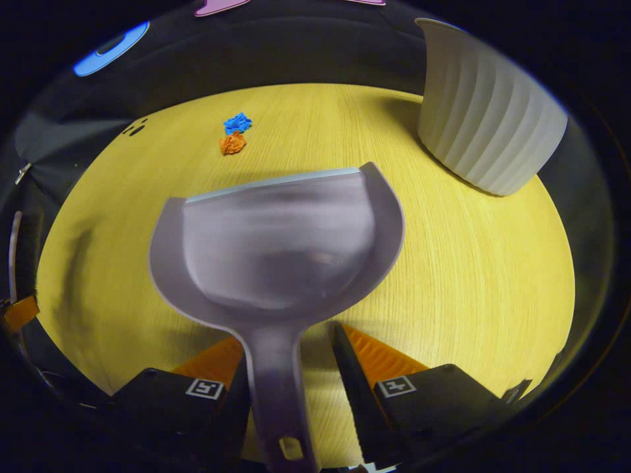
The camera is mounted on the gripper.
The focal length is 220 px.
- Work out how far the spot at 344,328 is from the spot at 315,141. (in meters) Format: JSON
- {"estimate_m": 0.228}
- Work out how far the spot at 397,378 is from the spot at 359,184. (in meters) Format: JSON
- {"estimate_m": 0.171}
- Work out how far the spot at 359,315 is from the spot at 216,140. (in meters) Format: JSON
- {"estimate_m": 0.296}
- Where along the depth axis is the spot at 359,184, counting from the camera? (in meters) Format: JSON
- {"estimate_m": 0.185}
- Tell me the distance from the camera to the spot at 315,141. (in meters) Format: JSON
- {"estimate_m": 0.233}
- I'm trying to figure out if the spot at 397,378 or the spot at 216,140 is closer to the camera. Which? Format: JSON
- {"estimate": "spot at 397,378"}
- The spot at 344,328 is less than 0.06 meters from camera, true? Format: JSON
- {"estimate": false}
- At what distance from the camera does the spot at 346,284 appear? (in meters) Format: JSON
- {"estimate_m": 0.149}
